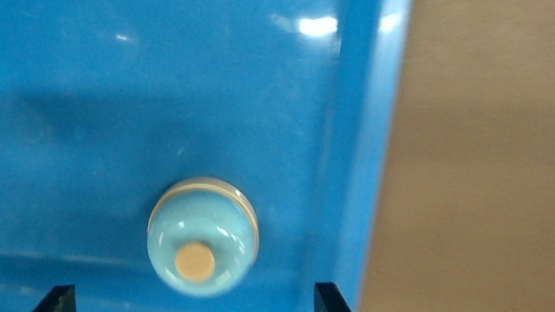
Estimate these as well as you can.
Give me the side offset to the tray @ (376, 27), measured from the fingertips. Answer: 84 mm to the right
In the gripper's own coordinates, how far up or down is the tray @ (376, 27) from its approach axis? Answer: 110 mm up
